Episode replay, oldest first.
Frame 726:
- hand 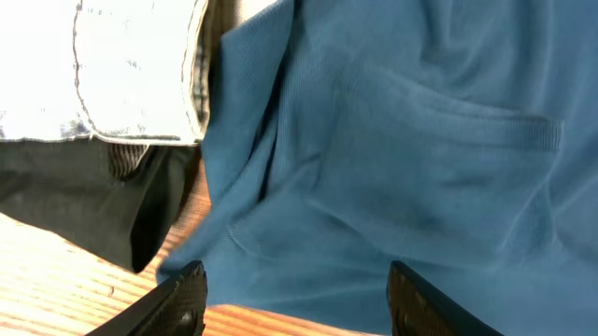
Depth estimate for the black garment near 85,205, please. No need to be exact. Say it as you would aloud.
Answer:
Fourteen centimetres.
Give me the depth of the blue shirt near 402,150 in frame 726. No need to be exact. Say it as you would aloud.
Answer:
Twenty centimetres.
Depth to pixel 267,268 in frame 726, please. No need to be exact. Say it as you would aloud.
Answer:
Twenty centimetres.
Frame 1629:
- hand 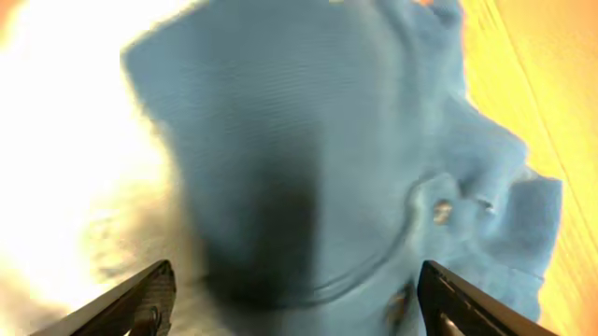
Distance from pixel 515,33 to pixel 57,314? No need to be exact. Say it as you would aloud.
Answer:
Forty-seven centimetres.
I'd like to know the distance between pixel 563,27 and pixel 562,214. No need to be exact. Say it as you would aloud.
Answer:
Twenty-eight centimetres.
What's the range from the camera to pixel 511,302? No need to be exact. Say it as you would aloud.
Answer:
Sixteen centimetres.
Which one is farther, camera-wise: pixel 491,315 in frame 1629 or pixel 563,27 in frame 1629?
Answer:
Pixel 563,27 in frame 1629.
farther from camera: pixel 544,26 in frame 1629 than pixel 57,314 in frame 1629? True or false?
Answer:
True.
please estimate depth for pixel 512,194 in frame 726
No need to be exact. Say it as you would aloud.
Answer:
Twenty-one centimetres.
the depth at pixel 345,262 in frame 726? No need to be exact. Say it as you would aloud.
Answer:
Twenty-one centimetres.
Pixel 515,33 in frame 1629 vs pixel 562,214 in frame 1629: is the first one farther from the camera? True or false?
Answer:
False.
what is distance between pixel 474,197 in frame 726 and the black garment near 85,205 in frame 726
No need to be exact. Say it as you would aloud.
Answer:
Twenty-three centimetres.
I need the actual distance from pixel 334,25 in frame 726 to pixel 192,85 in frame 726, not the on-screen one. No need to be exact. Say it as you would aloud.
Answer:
Ten centimetres.
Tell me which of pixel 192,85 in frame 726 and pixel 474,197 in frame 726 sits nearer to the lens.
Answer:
Pixel 192,85 in frame 726.
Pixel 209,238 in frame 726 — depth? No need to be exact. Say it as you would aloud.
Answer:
Nineteen centimetres.
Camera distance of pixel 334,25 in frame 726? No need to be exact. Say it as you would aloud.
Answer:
Seventeen centimetres.
